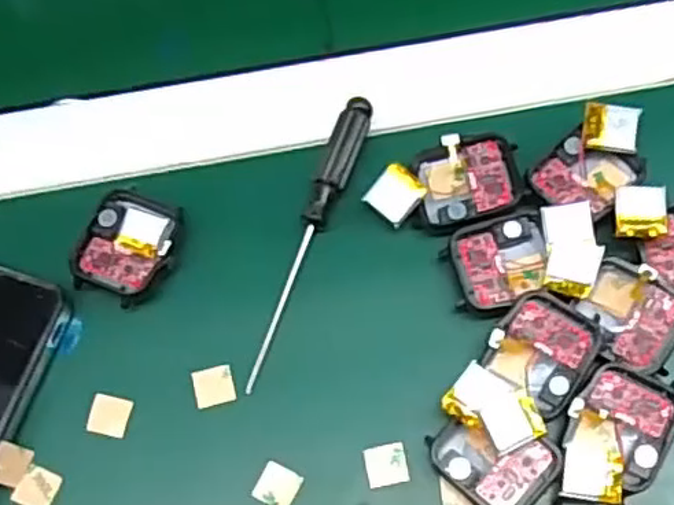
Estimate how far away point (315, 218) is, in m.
0.323
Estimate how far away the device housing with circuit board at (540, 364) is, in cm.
30.8
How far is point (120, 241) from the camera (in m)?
0.327
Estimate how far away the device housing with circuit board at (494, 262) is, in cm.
32.2
